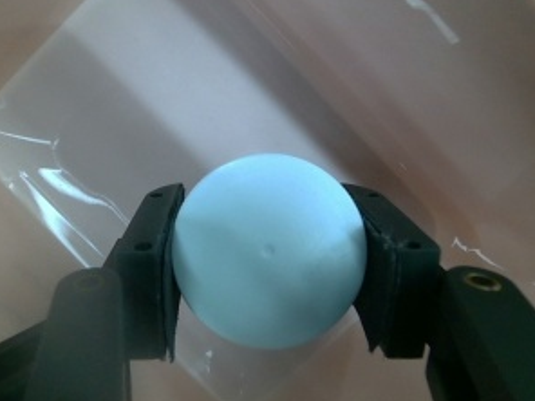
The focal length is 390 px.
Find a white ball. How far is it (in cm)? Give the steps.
Pixel: (268, 248)
Edges: (269, 154), (269, 347)
Size in the image = 347 - 154 = 193 px
Actual size ≈ 4.1 cm
Distance = focal length · actual size / size in the image = 390 · 4.1 / 193 = 8.3 cm
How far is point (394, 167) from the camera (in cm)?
18.5
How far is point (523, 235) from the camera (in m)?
0.19
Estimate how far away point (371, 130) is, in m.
0.18
